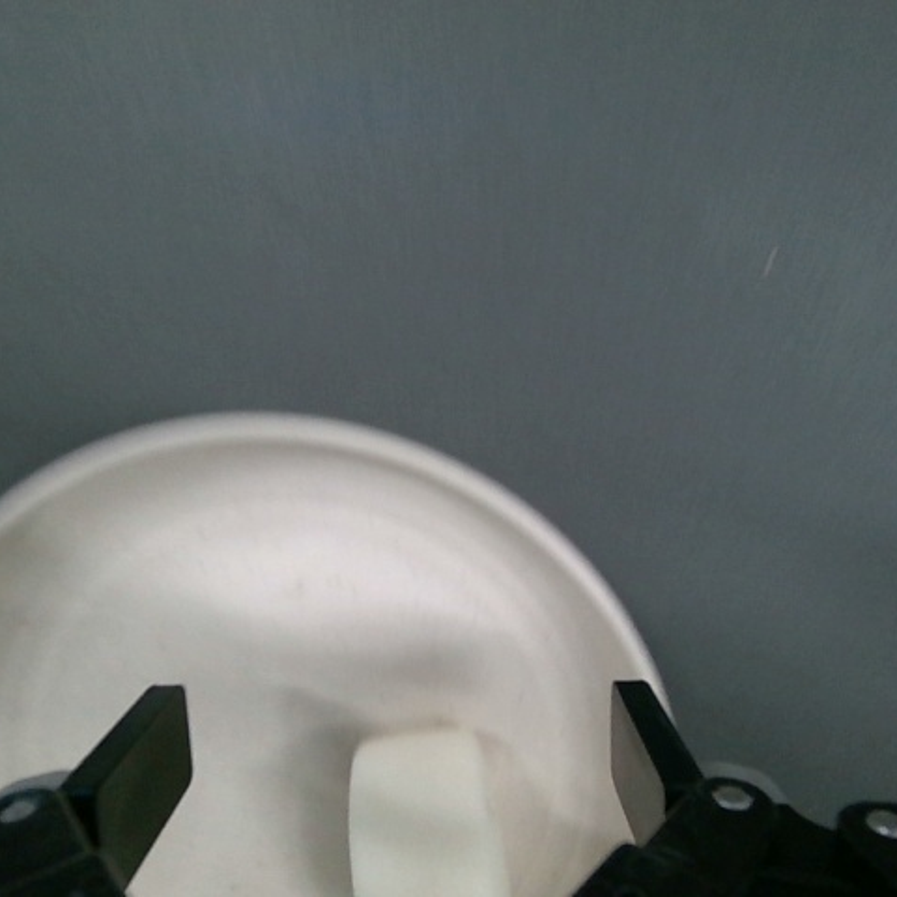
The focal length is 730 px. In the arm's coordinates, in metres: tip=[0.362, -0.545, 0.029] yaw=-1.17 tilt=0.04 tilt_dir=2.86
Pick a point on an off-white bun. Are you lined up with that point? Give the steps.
Off-white bun: at (425, 813)
Going straight down, the gripper lands at: (412, 677)
Offset right in the image: about 0.004 m
Offset up in the image: about -0.027 m
Image right, in the arm's axes = (cos(yaw), sin(yaw)) = (cos(-1.17), sin(-1.17)) = (0.390, -0.921)
Image up, in the arm's axes = (-sin(yaw), cos(yaw)) = (0.921, 0.390)
Move = offset right * image right + offset up * image up = 0.004 * (0.390, -0.921) + (-0.027) * (0.921, 0.390) = (-0.023, -0.014) m
Target = tip + move = (0.362, -0.545) + (-0.023, -0.014) = (0.339, -0.559) m
Length of the move = sqrt((-0.023)^2 + (-0.014)^2) = 0.027 m
Lined up (within 0.02 m)? 0.027 >= 0.02, so no
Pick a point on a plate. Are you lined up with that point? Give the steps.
Plate: at (217, 561)
Going straight down, the gripper lands at: (412, 677)
Offset right in the image: about -0.050 m
Offset up in the image: about 0.032 m
Image right, in the arm's axes = (cos(yaw), sin(yaw)) = (cos(-1.17), sin(-1.17)) = (0.390, -0.921)
Image up, in the arm's axes = (-sin(yaw), cos(yaw)) = (0.921, 0.390)
Move = offset right * image right + offset up * image up = -0.050 * (0.390, -0.921) + 0.032 * (0.921, 0.390) = (0.010, 0.059) m
Target = tip + move = (0.362, -0.545) + (0.010, 0.059) = (0.372, -0.486) m
Length of the move = sqrt(0.010^2 + 0.059^2) = 0.060 m
Lined up (within 0.02 m)? 0.060 >= 0.02, so no
